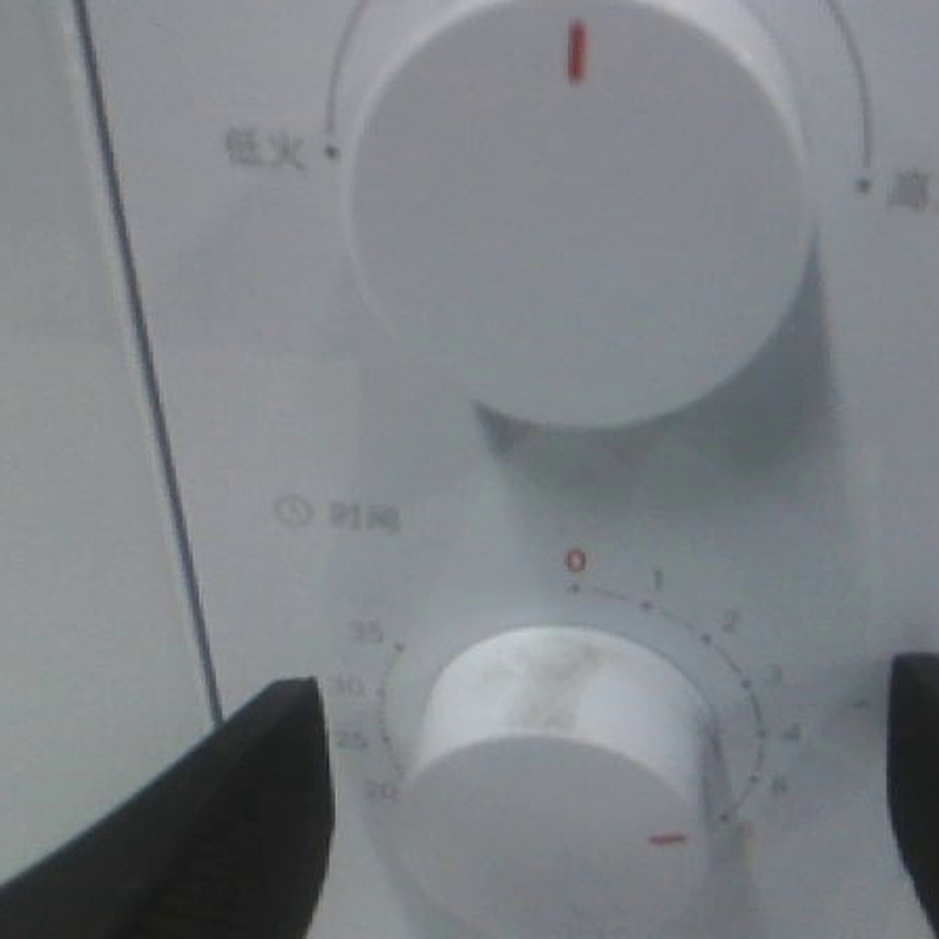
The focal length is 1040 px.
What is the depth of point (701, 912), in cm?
14.8
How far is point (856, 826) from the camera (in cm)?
13.6
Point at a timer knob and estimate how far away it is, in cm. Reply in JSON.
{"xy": [558, 778], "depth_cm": 11.4}
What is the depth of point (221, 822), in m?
0.090
